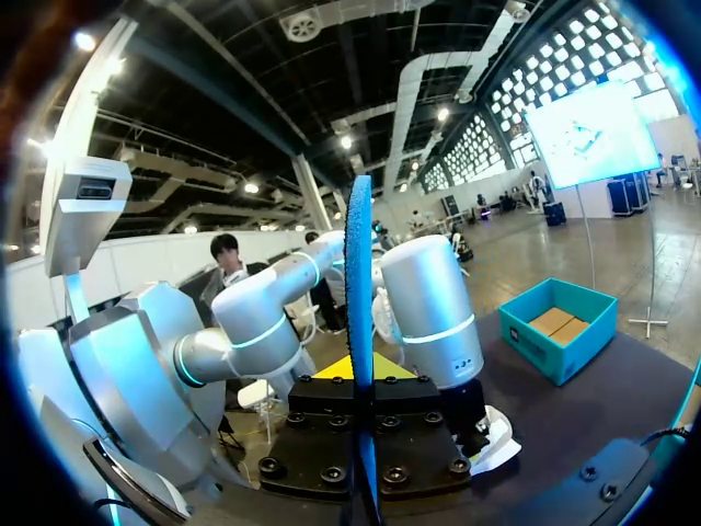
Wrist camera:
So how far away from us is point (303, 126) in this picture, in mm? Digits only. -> 5090
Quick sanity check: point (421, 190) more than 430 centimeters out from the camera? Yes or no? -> yes
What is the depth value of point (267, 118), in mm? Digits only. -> 4142
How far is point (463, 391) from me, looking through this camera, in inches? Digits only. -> 10
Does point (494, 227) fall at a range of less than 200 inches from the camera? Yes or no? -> no
